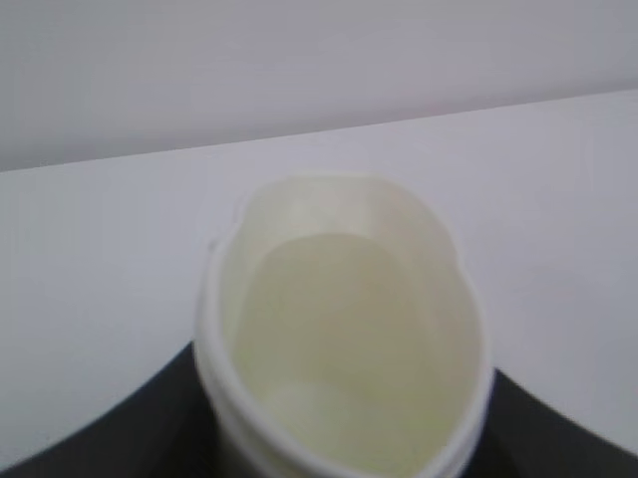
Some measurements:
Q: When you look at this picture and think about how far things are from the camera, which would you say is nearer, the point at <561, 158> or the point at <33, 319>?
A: the point at <33, 319>
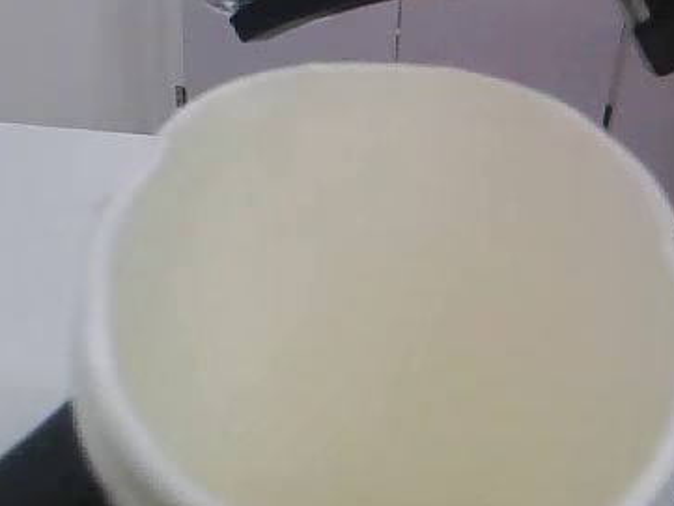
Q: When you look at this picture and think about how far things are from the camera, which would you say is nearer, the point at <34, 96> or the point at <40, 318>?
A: the point at <40, 318>
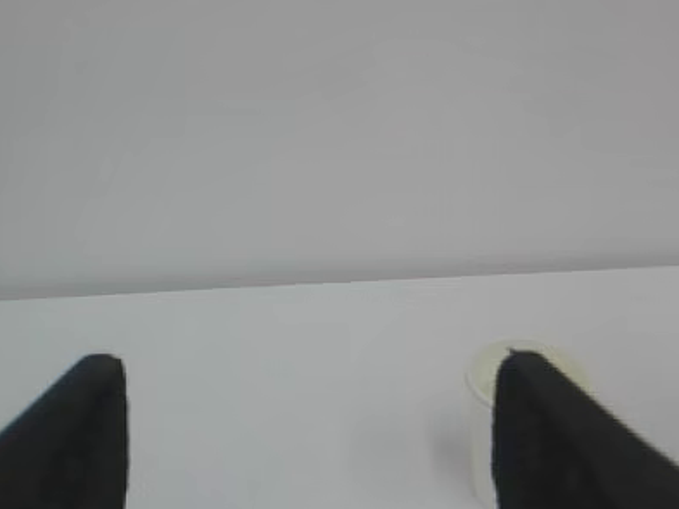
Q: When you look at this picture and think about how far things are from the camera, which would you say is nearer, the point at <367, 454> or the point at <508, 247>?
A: the point at <367, 454>
